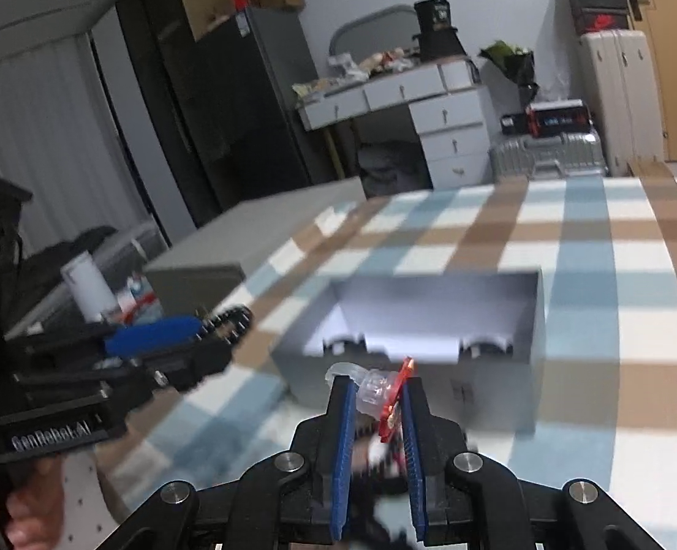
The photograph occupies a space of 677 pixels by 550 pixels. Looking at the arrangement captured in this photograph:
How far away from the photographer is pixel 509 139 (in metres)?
1.347

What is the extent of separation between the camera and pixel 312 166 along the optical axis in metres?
2.135

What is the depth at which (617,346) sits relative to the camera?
8.57 inches

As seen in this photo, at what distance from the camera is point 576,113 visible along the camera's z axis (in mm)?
1119

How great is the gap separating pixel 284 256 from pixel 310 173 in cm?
163.4

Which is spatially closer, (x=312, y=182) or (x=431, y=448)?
(x=431, y=448)

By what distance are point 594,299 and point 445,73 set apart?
1.568 meters

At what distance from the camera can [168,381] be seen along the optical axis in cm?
14.7

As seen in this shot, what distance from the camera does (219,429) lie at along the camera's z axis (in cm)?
30.4

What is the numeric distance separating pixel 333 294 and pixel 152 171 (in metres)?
3.097

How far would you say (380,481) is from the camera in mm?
196

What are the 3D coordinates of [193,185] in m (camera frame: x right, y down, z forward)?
(-1.133, -0.689, 2.725)

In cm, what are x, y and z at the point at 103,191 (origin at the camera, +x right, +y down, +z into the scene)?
(-212.6, -75.7, 286.0)

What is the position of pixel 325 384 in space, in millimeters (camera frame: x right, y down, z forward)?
(-10, 77, 259)

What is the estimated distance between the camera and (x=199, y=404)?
1.133 ft

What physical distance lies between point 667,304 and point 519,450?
0.187 metres

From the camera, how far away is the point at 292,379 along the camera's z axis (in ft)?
0.908

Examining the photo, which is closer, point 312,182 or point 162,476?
point 162,476

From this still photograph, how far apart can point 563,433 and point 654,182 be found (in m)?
0.475

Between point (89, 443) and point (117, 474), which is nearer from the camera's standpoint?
point (89, 443)

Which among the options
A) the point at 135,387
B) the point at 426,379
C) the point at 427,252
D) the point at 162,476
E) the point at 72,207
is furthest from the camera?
the point at 72,207

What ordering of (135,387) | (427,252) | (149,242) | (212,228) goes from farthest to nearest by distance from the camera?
(149,242) → (212,228) → (427,252) → (135,387)

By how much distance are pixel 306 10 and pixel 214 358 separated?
8.409 feet
